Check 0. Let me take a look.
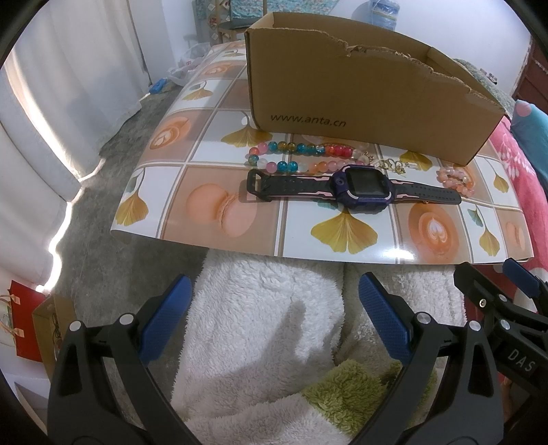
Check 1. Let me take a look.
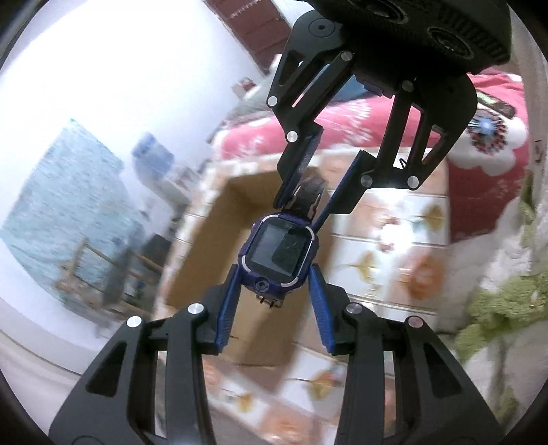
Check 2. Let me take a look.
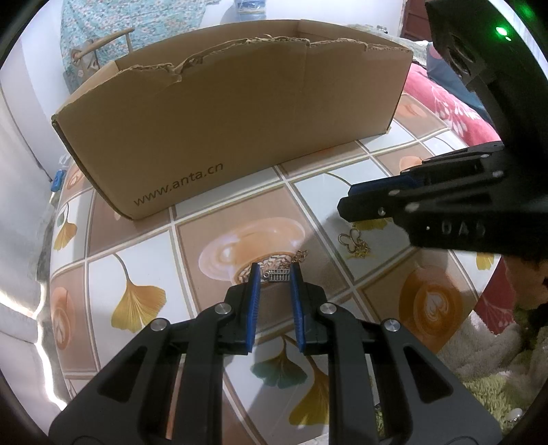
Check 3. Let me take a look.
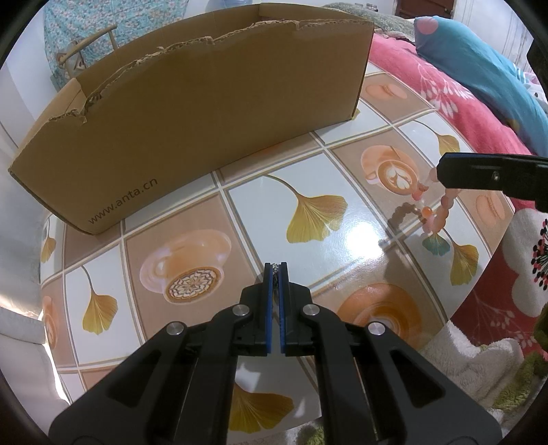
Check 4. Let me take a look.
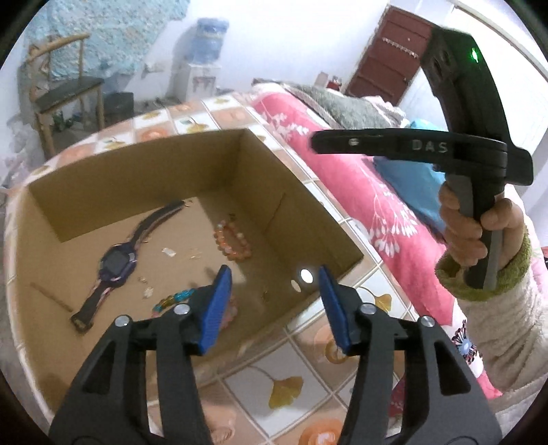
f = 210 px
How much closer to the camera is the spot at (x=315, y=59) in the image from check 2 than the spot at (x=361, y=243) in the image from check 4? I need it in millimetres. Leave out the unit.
229

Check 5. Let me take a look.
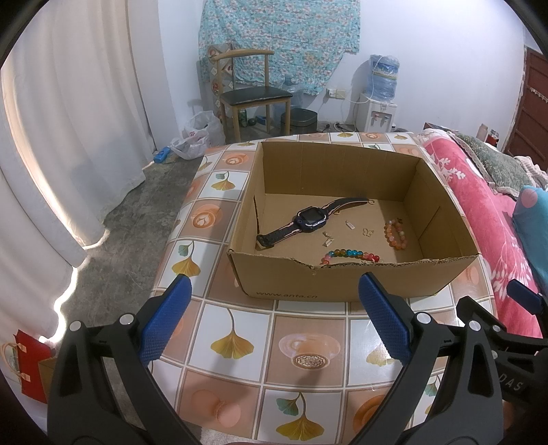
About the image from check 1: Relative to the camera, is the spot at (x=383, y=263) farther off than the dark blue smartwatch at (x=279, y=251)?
Yes

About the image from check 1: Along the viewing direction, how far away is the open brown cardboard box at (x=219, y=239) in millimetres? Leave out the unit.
432

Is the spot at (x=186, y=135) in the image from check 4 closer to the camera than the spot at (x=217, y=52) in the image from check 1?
Yes

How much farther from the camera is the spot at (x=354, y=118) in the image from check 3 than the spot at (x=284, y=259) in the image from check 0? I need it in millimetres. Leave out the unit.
42

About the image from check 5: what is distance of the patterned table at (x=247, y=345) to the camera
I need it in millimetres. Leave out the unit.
223

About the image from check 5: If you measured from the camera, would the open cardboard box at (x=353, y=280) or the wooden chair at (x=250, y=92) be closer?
open cardboard box

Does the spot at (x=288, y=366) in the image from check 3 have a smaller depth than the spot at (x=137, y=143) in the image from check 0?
Yes

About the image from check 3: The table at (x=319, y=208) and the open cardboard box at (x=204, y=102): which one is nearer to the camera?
open cardboard box

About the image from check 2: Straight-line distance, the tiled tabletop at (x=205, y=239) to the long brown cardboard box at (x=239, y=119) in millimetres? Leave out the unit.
87

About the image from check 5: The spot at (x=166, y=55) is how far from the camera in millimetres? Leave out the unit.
974

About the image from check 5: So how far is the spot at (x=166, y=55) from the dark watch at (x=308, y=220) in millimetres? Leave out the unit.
1518

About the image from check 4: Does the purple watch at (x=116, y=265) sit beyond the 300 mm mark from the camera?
No

